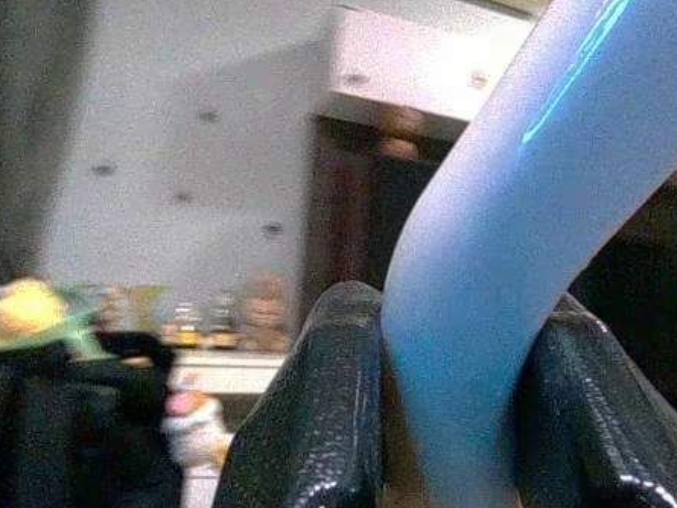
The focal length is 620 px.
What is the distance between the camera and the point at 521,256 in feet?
0.226

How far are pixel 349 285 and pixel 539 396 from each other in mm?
33

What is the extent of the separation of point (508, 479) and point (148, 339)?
2.586 ft

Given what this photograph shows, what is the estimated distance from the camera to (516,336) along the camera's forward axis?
0.072 m

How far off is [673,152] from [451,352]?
3.4cm

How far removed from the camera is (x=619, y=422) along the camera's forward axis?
0.196 ft

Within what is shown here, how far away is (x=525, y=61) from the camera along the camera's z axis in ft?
0.232

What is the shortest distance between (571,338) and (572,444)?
14mm

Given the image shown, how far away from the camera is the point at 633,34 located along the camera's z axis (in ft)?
0.205

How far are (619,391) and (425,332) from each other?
0.074ft

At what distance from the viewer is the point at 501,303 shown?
2.77 inches

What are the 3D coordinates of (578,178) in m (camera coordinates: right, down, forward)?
(0.027, -0.008, 0.066)

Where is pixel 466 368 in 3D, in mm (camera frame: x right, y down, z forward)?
(15, 14, 73)

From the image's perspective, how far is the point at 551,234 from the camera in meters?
0.068

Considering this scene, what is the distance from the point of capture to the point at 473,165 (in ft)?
0.234

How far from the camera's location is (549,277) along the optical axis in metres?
0.070

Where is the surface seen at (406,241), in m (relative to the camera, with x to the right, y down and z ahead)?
(0.009, -0.002, 0.079)

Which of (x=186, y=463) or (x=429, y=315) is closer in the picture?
(x=429, y=315)

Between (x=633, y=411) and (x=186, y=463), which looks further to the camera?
(x=186, y=463)
